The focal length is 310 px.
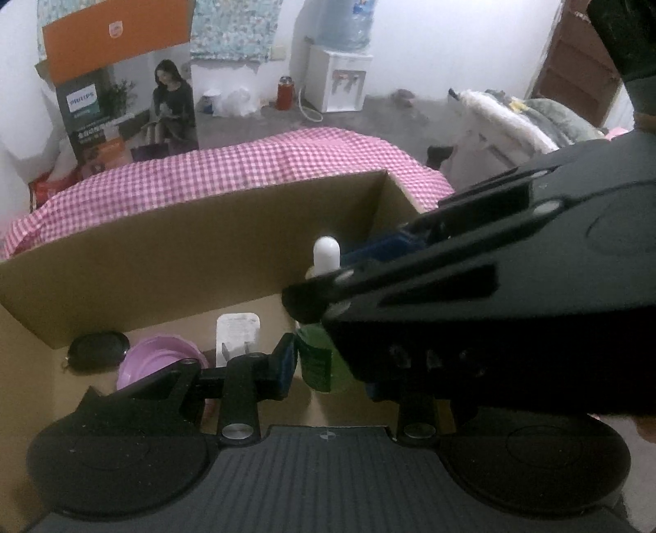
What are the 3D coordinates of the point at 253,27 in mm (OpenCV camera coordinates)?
(-390, -1208, 1136)

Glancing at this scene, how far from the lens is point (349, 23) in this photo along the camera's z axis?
1121 mm

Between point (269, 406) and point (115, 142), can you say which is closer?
point (269, 406)

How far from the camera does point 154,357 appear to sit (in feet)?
0.62

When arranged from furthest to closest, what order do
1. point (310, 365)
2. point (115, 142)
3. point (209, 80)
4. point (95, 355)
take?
point (209, 80) > point (115, 142) > point (95, 355) > point (310, 365)

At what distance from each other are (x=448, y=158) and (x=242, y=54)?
1.25 m

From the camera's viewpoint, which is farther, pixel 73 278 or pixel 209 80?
pixel 209 80

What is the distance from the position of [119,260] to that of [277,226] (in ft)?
0.36

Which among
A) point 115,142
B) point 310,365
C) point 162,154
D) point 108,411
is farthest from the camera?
point 162,154

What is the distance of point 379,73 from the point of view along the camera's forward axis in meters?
1.56

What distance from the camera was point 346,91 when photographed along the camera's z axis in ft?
4.66

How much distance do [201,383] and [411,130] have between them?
1.66 meters

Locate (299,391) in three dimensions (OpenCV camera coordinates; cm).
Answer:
(-2.3, 8.5, 20.5)

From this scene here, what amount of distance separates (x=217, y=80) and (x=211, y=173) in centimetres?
137.6

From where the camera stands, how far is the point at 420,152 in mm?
1345

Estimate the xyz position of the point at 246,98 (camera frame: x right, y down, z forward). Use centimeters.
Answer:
(-44.6, -89.9, 137.7)

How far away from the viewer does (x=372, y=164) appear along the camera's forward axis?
378 millimetres

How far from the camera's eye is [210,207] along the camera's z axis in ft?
0.55

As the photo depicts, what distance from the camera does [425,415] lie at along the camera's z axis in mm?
69

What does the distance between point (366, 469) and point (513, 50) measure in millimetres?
2735

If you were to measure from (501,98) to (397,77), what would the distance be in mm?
1335

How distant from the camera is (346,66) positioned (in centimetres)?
129.2

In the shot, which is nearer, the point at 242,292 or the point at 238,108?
the point at 242,292
